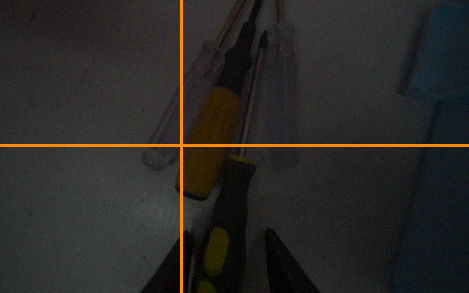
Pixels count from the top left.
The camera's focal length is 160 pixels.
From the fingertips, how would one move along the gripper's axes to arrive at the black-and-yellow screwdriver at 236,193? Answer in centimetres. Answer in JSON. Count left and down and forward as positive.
{"left_cm": -0.7, "down_cm": -2.9, "forward_cm": 0.4}
